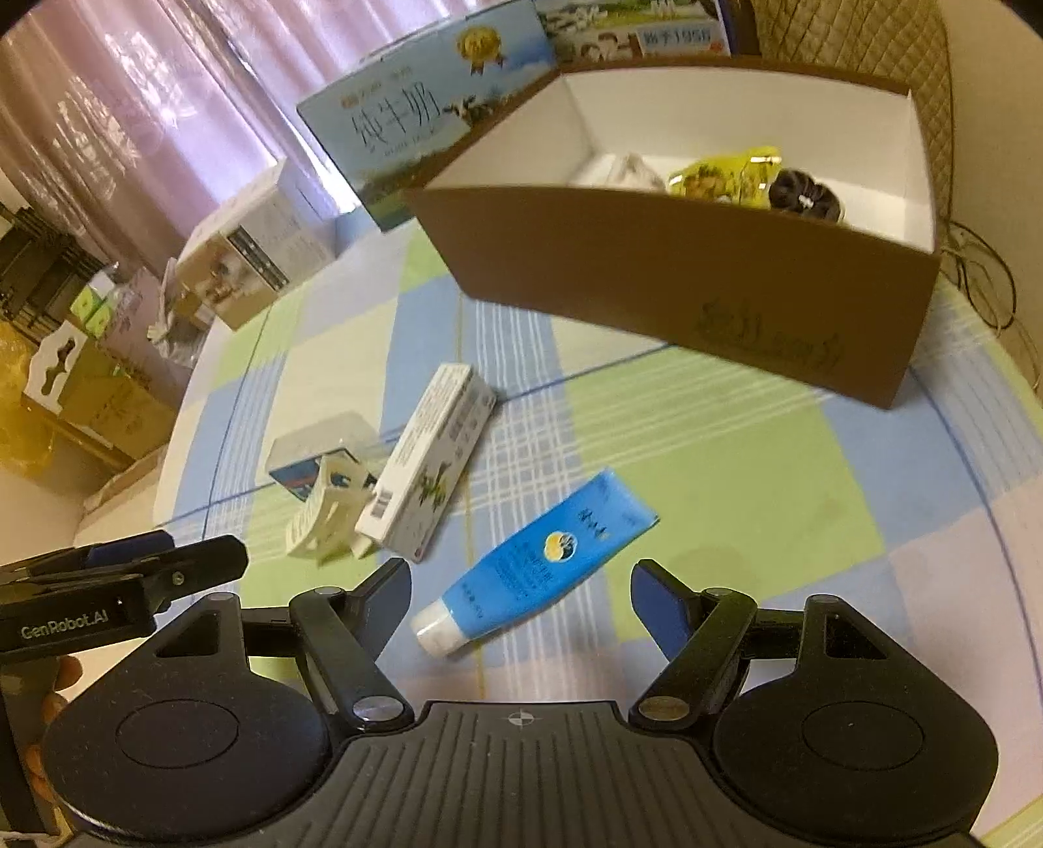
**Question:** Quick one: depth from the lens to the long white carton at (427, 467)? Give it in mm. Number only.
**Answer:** 292

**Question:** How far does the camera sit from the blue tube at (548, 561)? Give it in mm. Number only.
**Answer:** 257

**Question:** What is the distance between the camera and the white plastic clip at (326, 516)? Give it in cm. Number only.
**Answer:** 28.5

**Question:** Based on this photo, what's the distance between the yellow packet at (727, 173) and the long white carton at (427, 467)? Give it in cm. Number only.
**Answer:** 35.0

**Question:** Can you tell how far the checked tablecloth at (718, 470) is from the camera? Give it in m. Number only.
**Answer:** 0.256

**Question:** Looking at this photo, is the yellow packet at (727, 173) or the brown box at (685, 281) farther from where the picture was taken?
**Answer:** yellow packet

